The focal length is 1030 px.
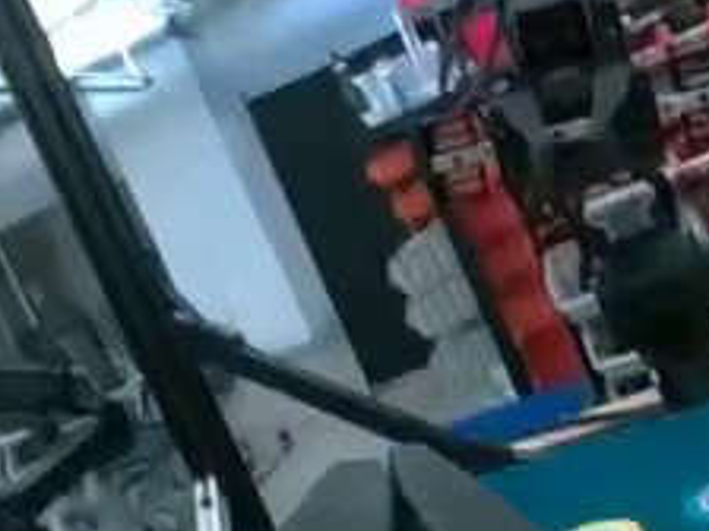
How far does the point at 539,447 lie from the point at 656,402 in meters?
0.097

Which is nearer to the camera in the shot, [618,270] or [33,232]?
[618,270]

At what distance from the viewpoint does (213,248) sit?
467.1 cm

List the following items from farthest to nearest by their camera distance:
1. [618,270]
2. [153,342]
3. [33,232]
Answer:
1. [33,232]
2. [153,342]
3. [618,270]

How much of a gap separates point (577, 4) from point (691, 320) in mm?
247

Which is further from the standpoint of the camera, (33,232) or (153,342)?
(33,232)

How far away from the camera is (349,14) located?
4.727 m

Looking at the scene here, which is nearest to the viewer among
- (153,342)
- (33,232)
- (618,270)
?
(618,270)

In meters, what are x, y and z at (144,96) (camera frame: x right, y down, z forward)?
(-0.980, -0.778, 4.707)

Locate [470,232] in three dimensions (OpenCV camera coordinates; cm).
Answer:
(29.8, -8.5, 274.4)

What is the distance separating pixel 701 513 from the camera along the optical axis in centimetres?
58.0

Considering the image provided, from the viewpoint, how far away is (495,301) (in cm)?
275.7

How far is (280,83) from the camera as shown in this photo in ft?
15.417

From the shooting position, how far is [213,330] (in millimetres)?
792

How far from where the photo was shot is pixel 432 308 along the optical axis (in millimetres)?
2931

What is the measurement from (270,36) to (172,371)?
411.3 centimetres

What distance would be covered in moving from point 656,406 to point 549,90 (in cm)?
31.5

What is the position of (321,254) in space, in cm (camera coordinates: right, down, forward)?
(-15.9, -4.5, 458.9)

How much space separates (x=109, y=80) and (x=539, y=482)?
436.9 cm

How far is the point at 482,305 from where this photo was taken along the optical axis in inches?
112.12

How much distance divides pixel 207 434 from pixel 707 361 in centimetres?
37.3

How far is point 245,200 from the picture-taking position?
4.673 metres
